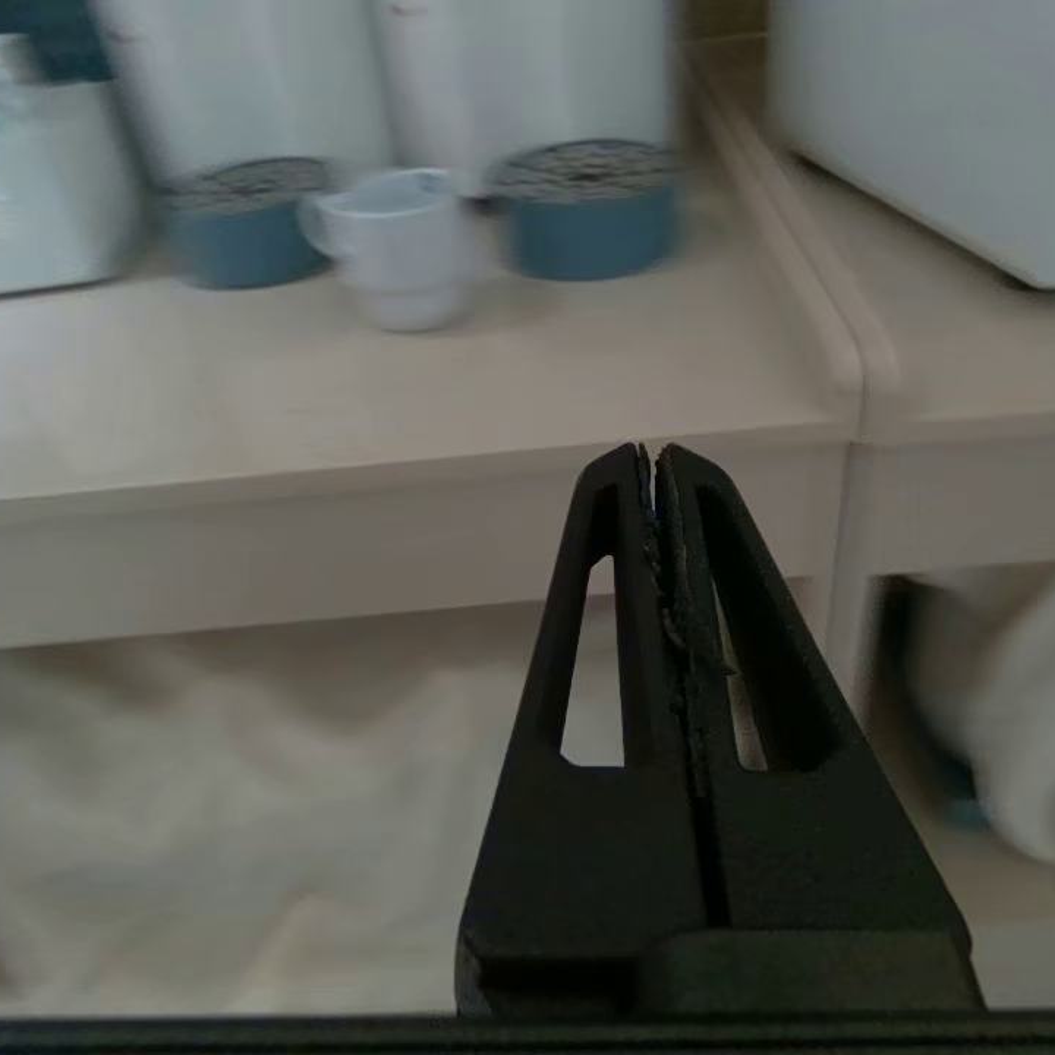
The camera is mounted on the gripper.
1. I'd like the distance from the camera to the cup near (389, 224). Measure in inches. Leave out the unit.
19.7
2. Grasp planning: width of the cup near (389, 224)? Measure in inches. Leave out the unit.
3.0
